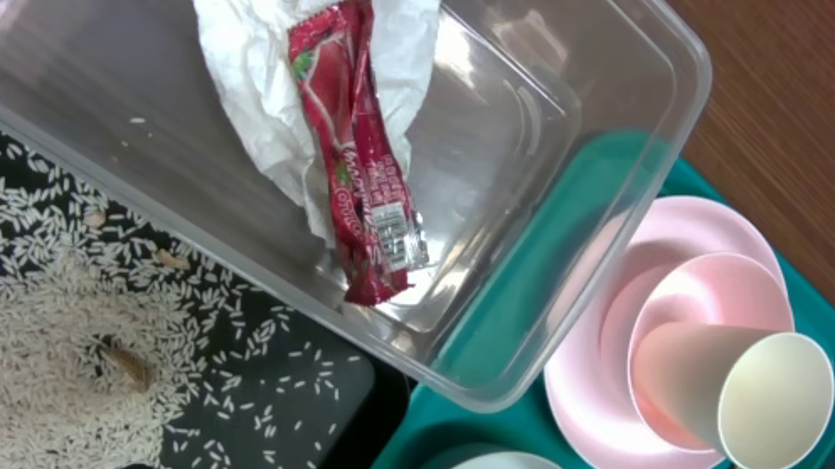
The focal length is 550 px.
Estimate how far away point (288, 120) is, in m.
0.253
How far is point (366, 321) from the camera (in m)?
0.308
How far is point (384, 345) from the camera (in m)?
0.221
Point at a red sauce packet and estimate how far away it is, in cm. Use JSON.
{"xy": [377, 232], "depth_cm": 27.1}
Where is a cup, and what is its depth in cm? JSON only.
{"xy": [739, 382], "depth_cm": 27.5}
